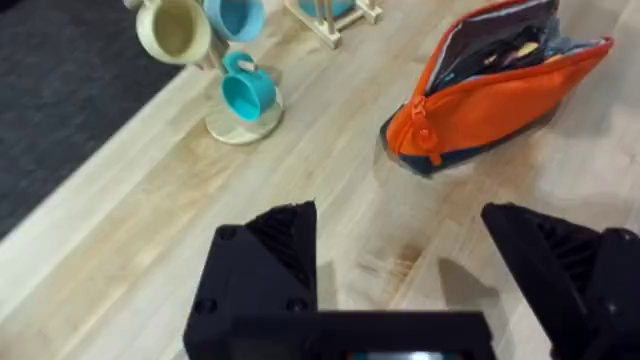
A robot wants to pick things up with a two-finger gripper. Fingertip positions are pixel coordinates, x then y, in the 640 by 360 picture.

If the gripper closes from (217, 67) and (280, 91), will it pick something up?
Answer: Yes

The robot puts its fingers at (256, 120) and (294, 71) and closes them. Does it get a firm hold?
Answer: No

